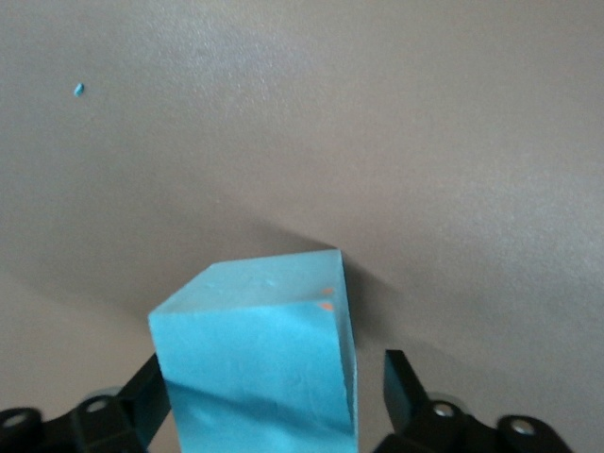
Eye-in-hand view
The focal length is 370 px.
1. how far is the sky blue block away from the gripper tips
Answer in a sentence.
The sky blue block lies roughly 5.5cm from the fingertips.
